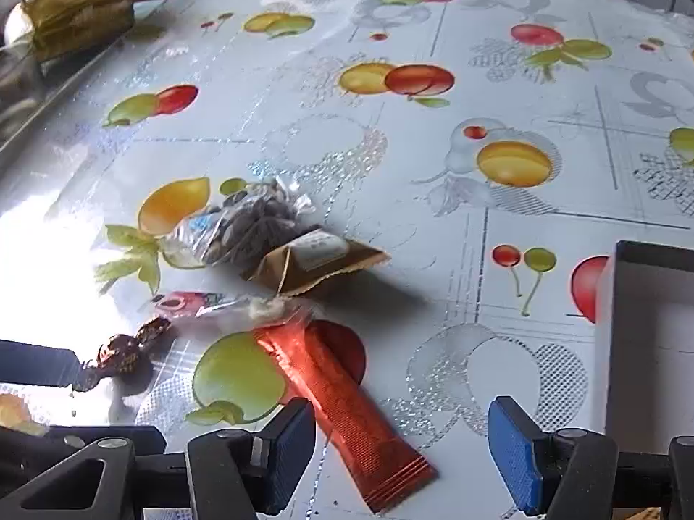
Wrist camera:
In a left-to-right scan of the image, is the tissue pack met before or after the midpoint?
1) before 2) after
1)
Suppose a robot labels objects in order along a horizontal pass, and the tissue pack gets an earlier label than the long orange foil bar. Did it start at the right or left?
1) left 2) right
1)
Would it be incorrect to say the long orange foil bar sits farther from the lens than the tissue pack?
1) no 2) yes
2)
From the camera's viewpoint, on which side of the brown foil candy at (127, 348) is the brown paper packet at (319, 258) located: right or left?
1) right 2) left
1)
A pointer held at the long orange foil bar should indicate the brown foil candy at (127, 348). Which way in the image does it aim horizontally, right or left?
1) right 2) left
2)
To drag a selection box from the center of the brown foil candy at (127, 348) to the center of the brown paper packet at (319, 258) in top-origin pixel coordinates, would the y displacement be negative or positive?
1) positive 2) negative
2)
